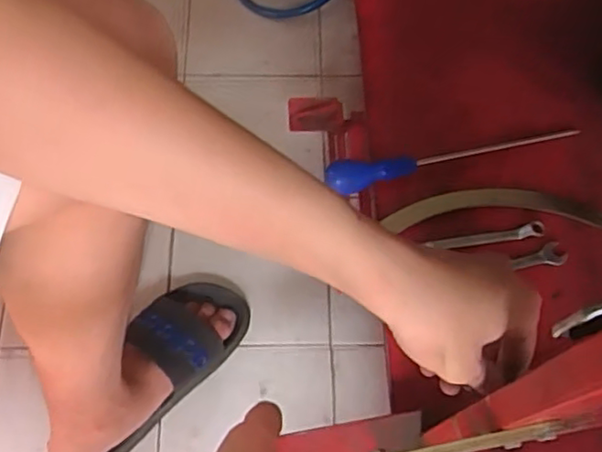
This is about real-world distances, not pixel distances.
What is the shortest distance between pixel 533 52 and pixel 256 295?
0.422 m

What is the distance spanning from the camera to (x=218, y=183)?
28.9cm

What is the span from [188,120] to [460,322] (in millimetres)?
162

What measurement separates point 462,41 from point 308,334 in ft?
1.249

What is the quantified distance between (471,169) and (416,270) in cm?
37.8

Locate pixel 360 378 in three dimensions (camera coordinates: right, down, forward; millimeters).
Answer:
(70, 181, 745)

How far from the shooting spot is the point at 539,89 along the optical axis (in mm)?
669

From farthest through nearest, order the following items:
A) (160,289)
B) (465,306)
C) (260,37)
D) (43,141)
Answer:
(260,37) > (160,289) > (465,306) > (43,141)

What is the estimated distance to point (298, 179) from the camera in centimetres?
29.4

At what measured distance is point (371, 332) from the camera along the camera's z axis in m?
0.757

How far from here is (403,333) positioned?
0.309 m

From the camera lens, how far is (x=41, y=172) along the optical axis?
0.284 metres

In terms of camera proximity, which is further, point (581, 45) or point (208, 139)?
point (581, 45)

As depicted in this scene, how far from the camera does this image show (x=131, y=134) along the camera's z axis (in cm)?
27.7

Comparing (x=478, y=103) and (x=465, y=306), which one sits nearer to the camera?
(x=465, y=306)

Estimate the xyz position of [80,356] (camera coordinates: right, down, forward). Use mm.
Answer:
(-180, 106, 510)

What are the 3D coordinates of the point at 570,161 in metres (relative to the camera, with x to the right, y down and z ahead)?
(0.288, -0.069, 0.670)

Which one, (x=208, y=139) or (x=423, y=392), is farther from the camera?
(x=423, y=392)

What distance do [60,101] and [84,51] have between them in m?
0.023

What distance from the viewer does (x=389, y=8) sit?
734 millimetres

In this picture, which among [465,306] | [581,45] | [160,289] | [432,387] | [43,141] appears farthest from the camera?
[160,289]

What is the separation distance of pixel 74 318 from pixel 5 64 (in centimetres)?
25.5

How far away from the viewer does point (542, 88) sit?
66.9 centimetres
